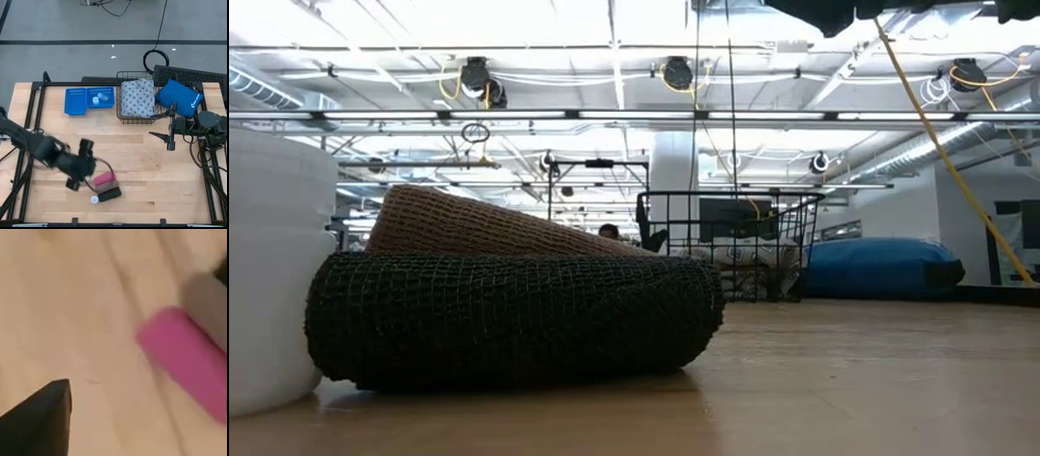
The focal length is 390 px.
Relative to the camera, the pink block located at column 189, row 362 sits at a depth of 303 mm.
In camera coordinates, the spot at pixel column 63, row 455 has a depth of 97 mm.
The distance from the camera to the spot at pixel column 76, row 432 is 349 mm.
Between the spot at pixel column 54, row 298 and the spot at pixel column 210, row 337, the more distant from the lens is the spot at pixel column 54, row 298.
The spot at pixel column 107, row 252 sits 373 mm from the camera.
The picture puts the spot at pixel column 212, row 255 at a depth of 347 mm.
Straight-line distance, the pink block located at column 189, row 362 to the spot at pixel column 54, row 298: 152 mm.
